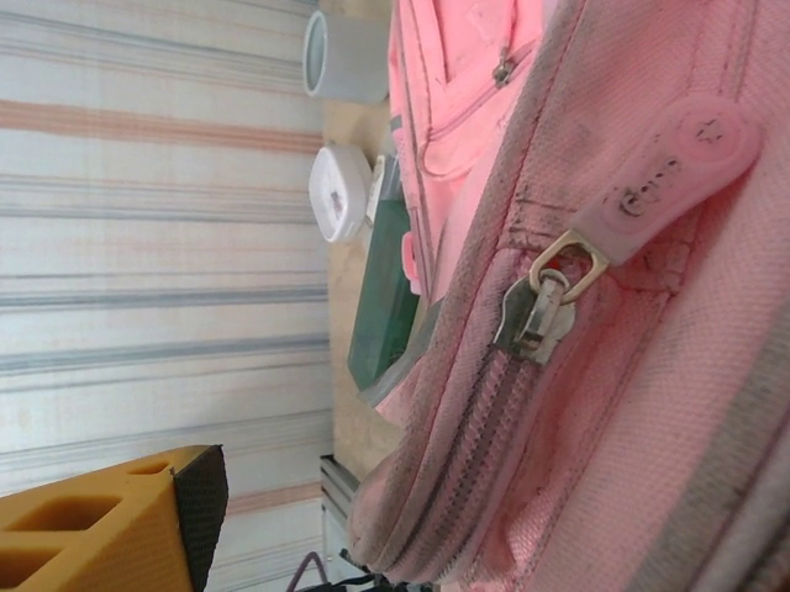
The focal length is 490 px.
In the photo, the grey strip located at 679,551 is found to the right of the gripper.
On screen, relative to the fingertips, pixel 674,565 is lower.
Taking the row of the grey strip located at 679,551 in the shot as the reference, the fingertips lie above it.
